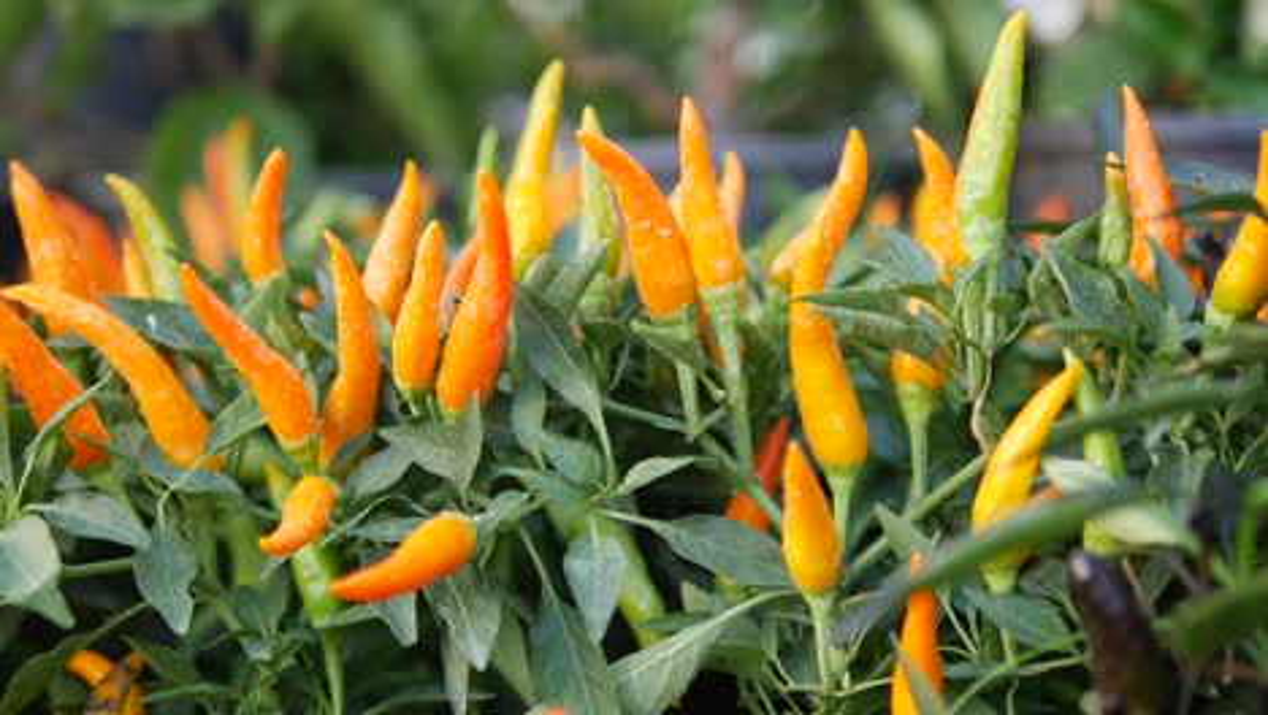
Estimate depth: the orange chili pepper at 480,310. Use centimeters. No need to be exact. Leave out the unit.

50

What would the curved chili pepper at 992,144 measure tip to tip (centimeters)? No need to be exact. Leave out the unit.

5

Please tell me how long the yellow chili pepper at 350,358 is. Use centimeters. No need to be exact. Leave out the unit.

5

